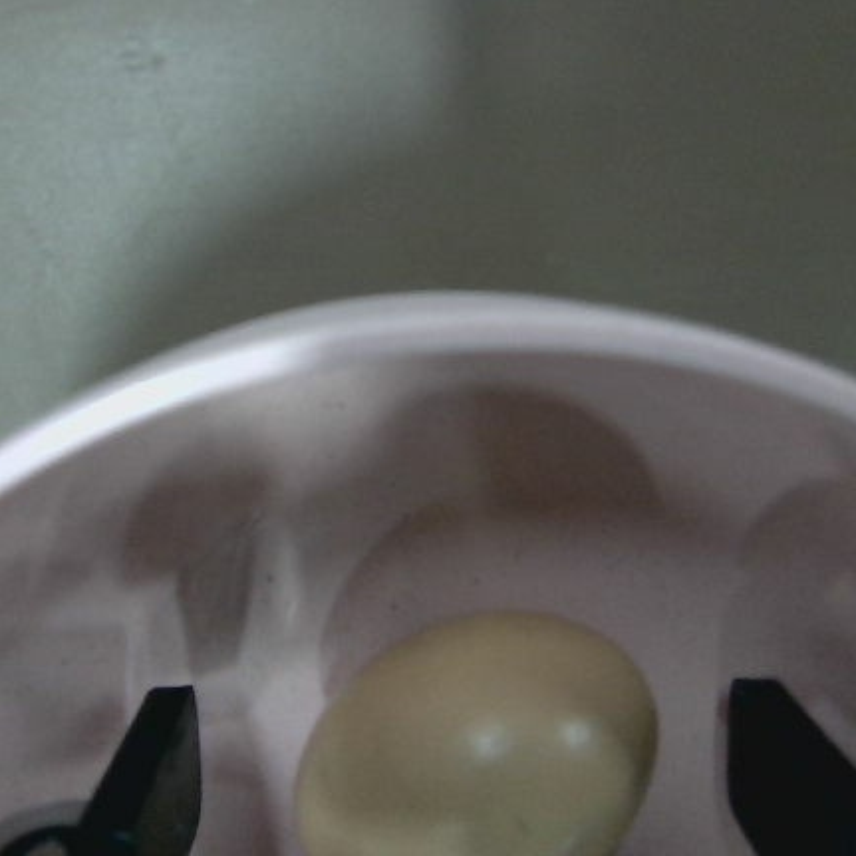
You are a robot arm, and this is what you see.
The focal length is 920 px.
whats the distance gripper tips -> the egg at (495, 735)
About 1.2 in

